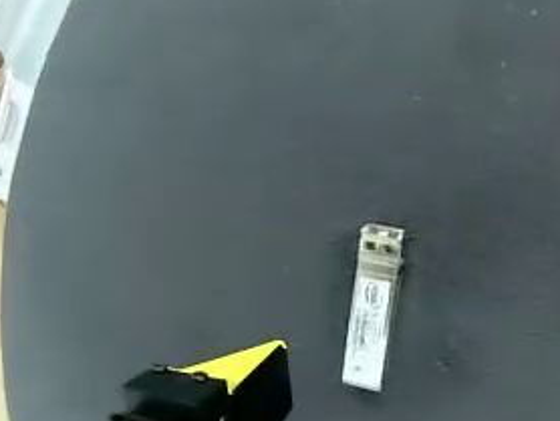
depth of the spot at (x=438, y=23)	0.139 meters.
Euclidean distance the spot at (x=156, y=254) to the spot at (x=339, y=39)	0.120 meters.
Distance (the spot at (x=196, y=218), the spot at (x=438, y=23))	0.123 meters.
the spot at (x=105, y=407) range from camera	0.201 meters.
the spot at (x=387, y=321) distance from lens	0.134 meters.
viewer distance to the spot at (x=196, y=218)	0.178 meters.
larger camera distance the spot at (x=339, y=39) or the spot at (x=194, y=89)	The spot at (x=194, y=89).
